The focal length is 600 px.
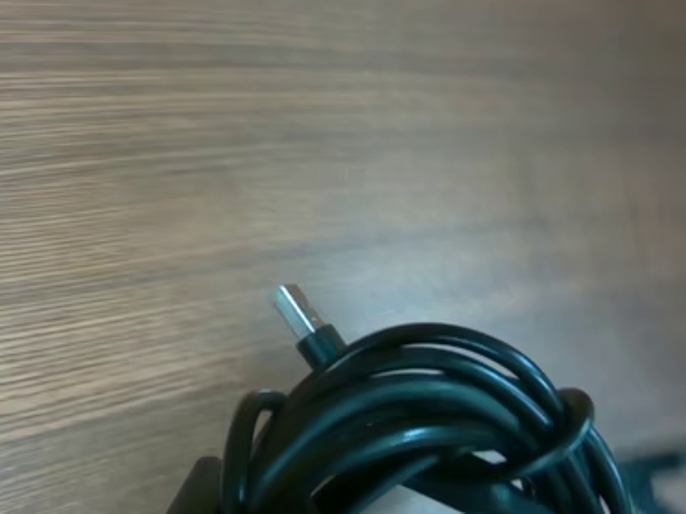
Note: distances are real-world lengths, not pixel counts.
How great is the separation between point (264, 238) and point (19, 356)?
0.125m

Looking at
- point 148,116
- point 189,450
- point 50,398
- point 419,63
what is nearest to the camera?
point 50,398

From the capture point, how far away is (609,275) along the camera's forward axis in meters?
0.432

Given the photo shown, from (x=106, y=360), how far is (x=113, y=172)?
84mm

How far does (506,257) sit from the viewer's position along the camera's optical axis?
38.2cm

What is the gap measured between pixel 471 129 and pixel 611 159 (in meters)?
0.132

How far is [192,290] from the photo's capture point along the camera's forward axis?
267mm

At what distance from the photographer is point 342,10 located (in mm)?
351

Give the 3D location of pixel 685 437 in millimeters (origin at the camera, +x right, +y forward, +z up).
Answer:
(229, 440, -123)

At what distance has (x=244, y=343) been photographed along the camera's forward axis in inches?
10.85

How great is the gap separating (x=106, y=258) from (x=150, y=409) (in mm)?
68

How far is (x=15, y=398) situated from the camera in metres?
0.217

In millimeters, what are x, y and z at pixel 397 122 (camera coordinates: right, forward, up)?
(30, 356, 77)

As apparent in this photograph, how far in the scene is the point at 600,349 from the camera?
16.22 inches

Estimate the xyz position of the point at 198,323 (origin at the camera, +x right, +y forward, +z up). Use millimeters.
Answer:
(-66, 265, -30)

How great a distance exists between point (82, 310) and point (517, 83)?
12.54 inches

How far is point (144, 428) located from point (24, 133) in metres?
0.136

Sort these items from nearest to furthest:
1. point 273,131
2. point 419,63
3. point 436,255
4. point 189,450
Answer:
1. point 189,450
2. point 273,131
3. point 436,255
4. point 419,63

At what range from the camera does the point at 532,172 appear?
0.410 m

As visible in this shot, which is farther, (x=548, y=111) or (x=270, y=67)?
(x=548, y=111)

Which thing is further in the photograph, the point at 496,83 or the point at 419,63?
the point at 496,83

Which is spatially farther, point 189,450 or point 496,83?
point 496,83

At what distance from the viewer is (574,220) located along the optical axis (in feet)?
1.390
